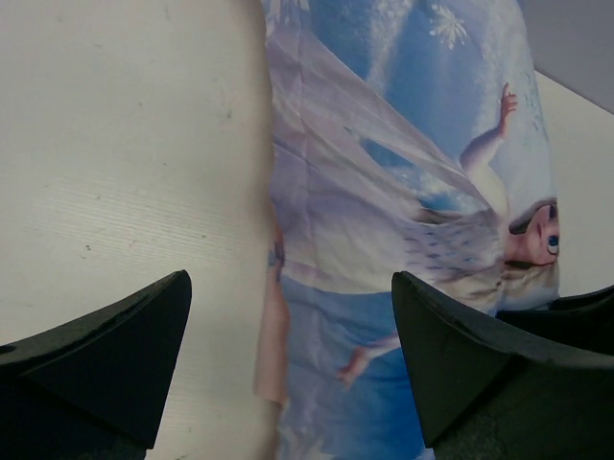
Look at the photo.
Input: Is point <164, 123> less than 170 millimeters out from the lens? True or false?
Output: false
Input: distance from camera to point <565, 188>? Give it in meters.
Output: 0.657 meters
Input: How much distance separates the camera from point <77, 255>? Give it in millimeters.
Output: 366 millimeters
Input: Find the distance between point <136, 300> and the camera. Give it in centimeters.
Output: 11.0 centimeters
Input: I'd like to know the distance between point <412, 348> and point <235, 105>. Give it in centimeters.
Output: 38.3 centimeters
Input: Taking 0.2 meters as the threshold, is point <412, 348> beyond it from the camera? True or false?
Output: false
